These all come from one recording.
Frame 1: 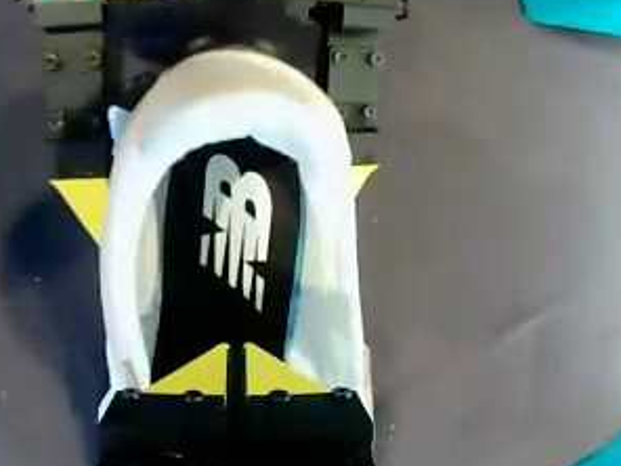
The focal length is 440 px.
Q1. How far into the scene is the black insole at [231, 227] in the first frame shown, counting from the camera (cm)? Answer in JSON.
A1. {"result_cm": 17.0}

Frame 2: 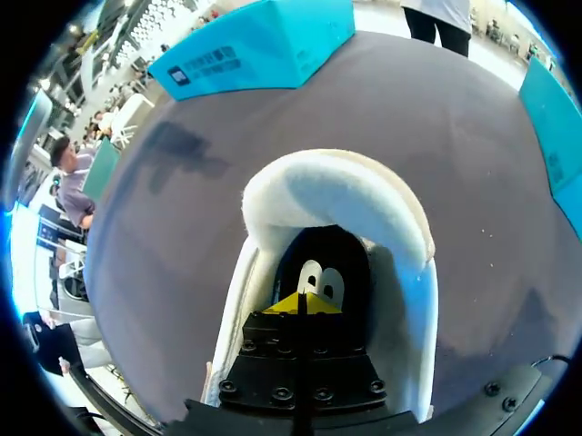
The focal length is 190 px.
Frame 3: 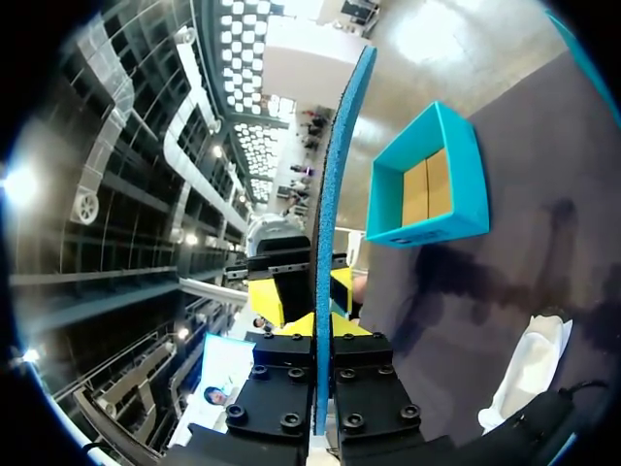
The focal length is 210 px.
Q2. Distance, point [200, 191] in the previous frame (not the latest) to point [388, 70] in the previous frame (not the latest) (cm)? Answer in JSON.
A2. {"result_cm": 30.7}

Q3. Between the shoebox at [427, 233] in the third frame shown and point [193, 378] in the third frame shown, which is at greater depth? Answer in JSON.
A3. {"result": "point [193, 378] in the third frame shown"}

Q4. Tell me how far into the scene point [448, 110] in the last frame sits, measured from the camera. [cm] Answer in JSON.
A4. {"result_cm": 35.5}

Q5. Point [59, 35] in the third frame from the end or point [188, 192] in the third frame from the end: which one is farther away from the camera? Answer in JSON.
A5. {"result": "point [188, 192] in the third frame from the end"}

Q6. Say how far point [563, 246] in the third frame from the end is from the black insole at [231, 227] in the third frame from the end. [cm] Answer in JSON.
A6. {"result_cm": 24.0}

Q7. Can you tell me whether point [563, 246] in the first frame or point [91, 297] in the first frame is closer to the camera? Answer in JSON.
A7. {"result": "point [91, 297] in the first frame"}

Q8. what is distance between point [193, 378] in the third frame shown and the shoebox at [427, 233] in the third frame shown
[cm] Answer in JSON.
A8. {"result_cm": 951.6}

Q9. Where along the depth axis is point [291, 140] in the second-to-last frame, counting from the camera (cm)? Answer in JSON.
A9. {"result_cm": 18.6}

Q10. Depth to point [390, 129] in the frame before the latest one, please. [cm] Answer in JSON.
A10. {"result_cm": 16.3}

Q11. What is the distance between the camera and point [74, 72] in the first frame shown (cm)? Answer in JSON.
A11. {"result_cm": 11.8}

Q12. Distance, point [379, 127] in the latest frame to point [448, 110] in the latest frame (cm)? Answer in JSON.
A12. {"result_cm": 318.4}

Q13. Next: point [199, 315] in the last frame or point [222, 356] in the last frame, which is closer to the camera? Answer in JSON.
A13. {"result": "point [222, 356] in the last frame"}

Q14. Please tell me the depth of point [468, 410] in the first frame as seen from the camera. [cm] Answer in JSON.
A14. {"result_cm": 28.1}

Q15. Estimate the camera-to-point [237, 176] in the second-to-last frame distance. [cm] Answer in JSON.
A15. {"result_cm": 18.8}

